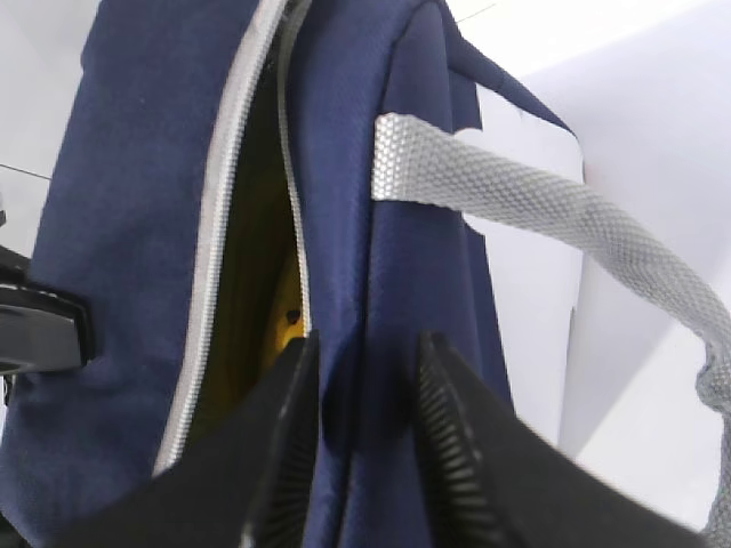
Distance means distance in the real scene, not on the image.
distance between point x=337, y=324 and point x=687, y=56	273mm
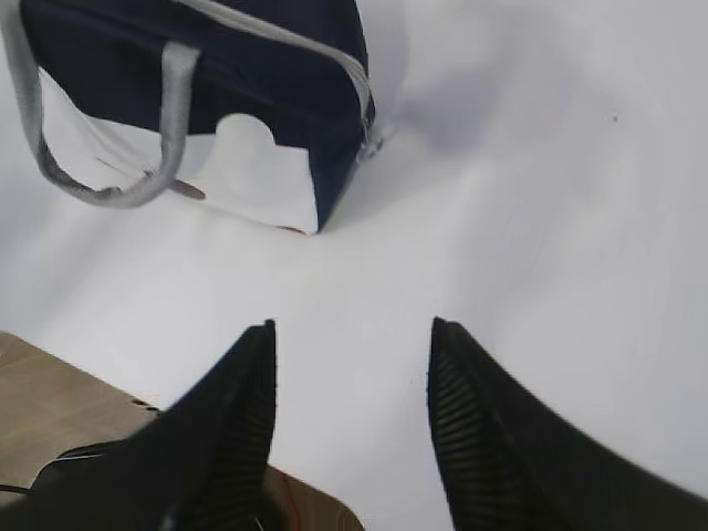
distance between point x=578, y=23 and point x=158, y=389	507mm
